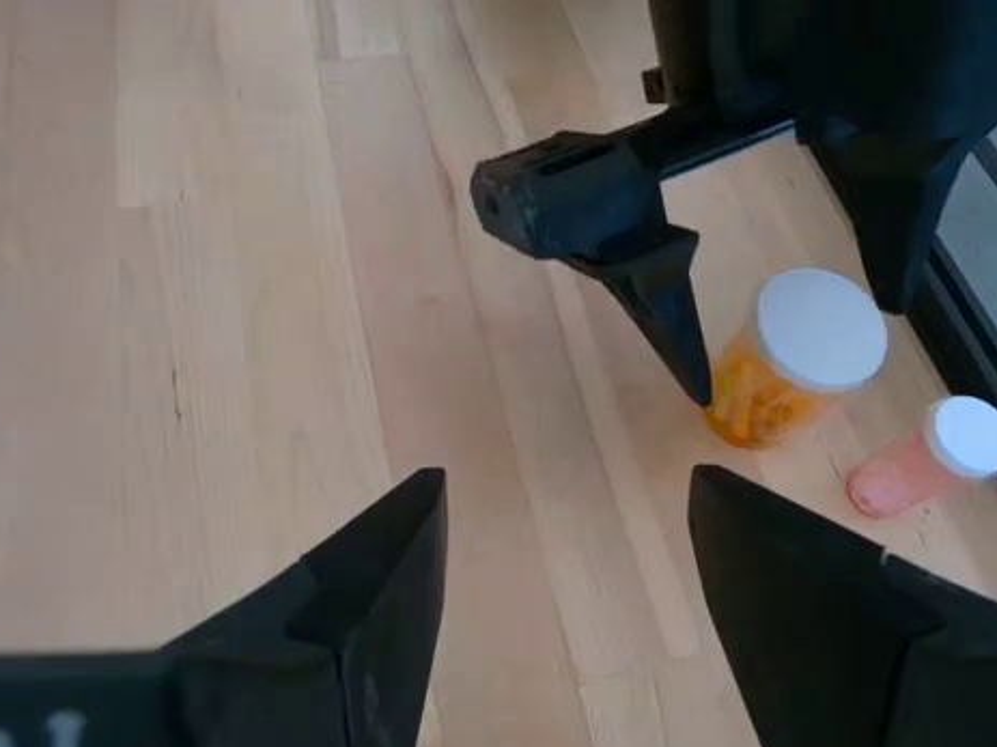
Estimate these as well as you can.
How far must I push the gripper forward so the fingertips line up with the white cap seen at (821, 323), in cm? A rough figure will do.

13 centimetres.

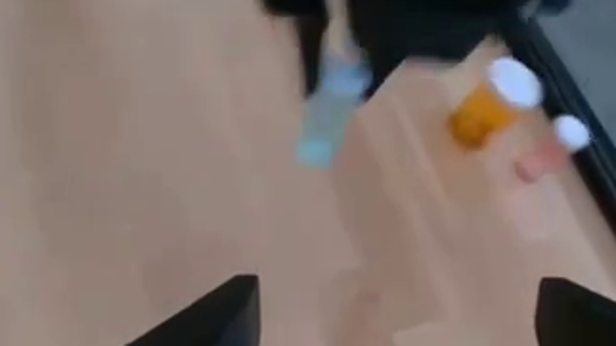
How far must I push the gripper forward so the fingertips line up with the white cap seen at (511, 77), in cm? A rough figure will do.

38 centimetres.

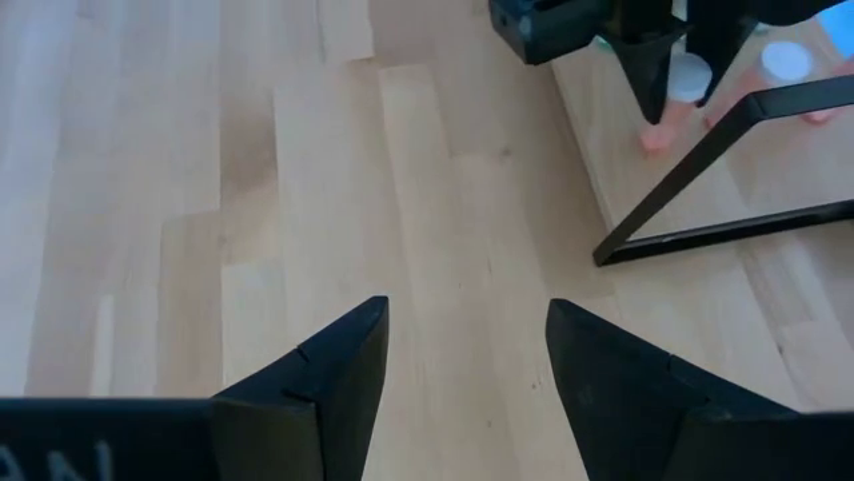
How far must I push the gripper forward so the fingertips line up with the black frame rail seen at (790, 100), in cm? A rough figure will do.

6 centimetres.

